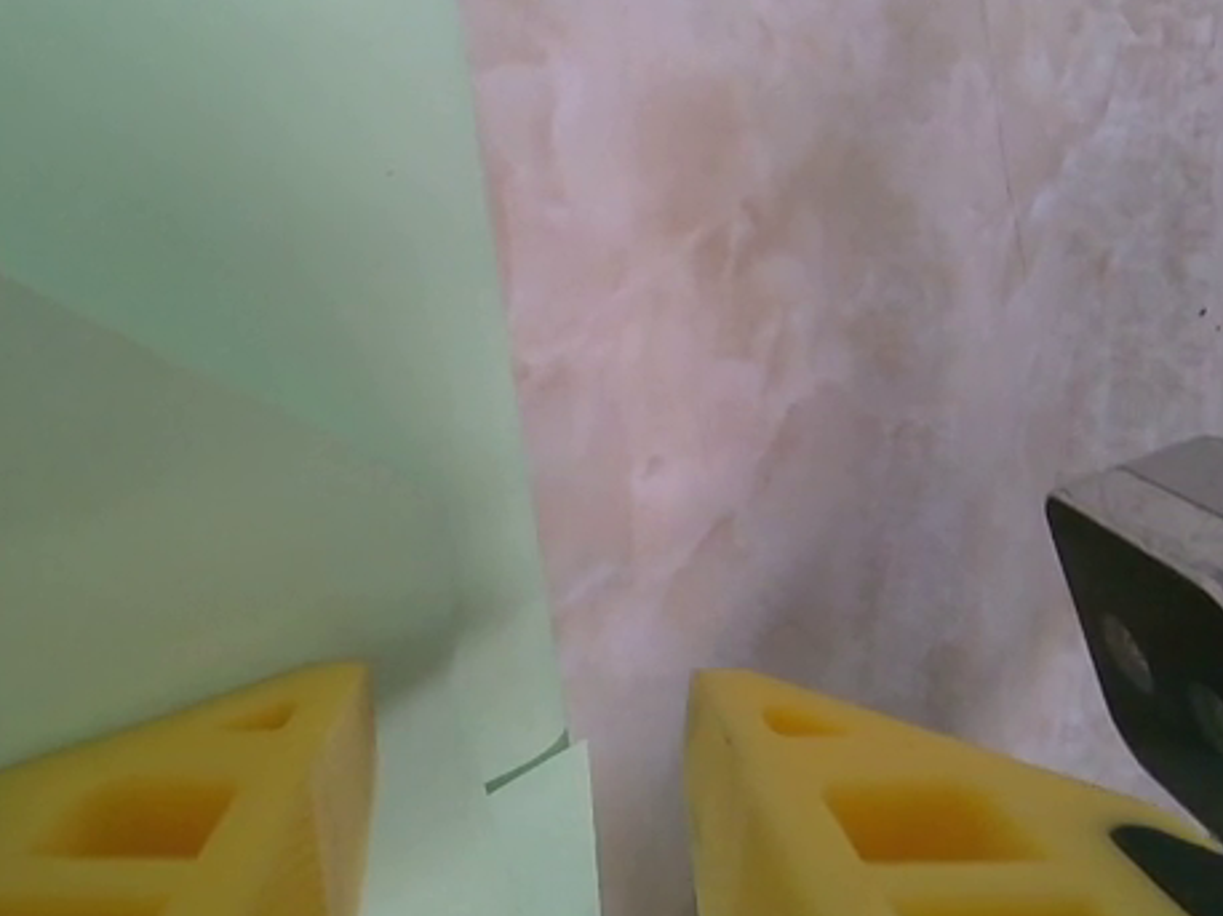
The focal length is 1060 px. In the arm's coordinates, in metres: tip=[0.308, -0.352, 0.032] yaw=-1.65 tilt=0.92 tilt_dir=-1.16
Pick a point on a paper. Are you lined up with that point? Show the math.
Paper: pixel (92, 239)
Going straight down, the gripper lands at: (417, 675)
Gap right in the image: about -0.031 m
Gap up in the image: about 0.042 m
Image right, in the arm's axes = (cos(yaw), sin(yaw)) = (cos(-1.65), sin(-1.65)) = (-0.079, -0.997)
Image up, in the arm's axes = (-sin(yaw), cos(yaw)) = (0.997, -0.079)
Move = gap right * image right + gap up * image up = -0.031 * (-0.079, -0.997) + 0.042 * (0.997, -0.079) = (0.044, 0.028) m
Goal = tip + move = (0.308, -0.352) + (0.044, 0.028) = (0.352, -0.324) m
Distance to move = sqrt(0.044^2 + 0.028^2) = 0.052 m
Lined up (within 0.02 m)? 0.052 >= 0.02, so no
